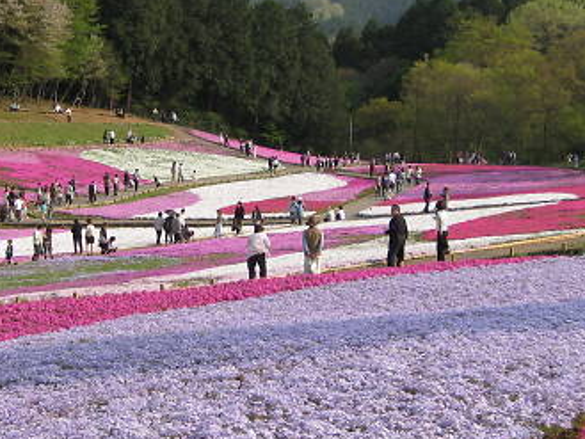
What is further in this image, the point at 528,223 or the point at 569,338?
the point at 528,223

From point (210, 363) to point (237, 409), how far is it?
322 cm

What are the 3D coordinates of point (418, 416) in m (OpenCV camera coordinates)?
(1.63, 2.56, 14.36)

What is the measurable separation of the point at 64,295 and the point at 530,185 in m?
44.8

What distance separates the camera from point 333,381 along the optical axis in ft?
52.9

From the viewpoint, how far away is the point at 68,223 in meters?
50.8

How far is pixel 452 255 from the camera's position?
116ft

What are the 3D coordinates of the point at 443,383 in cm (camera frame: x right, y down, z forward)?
(217, 235, 1592)

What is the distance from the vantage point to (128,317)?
942 inches

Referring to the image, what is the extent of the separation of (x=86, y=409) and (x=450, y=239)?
88.0 ft

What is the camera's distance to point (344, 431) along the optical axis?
13.7m

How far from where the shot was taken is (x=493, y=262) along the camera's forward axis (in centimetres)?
3085

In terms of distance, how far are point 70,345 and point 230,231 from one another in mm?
28662

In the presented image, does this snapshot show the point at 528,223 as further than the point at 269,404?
Yes

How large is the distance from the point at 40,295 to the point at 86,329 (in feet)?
24.7

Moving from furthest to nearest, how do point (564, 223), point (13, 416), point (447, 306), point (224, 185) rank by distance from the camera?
point (224, 185), point (564, 223), point (447, 306), point (13, 416)

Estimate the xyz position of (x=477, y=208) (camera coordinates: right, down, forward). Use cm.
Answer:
(921, -57, 5458)

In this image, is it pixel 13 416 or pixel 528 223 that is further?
pixel 528 223

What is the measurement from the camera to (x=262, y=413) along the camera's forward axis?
47.9 ft

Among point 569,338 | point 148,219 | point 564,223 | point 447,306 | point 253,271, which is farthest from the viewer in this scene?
point 148,219

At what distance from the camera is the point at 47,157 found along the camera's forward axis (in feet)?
247

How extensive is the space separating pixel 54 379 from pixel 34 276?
1688 cm

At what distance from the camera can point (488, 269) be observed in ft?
94.1
